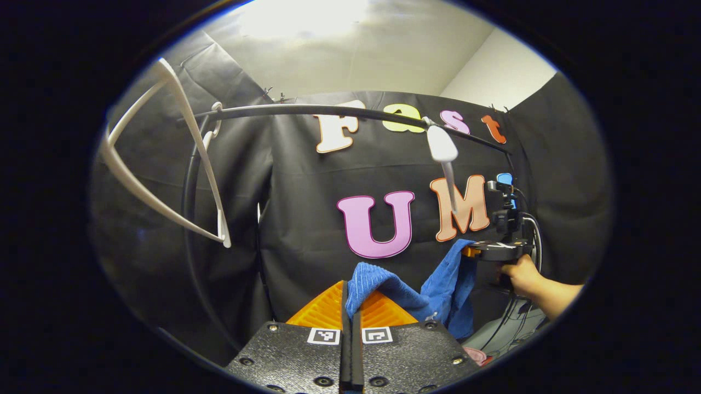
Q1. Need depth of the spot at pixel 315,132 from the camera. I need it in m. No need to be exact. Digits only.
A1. 0.75

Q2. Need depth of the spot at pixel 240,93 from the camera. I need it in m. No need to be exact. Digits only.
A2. 0.50

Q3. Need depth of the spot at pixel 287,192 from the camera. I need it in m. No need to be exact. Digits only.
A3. 0.65

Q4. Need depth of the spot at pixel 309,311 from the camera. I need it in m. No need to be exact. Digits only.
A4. 0.09

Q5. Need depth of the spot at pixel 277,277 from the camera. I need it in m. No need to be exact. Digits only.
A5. 0.56

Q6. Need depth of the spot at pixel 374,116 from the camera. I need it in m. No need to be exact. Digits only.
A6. 0.23

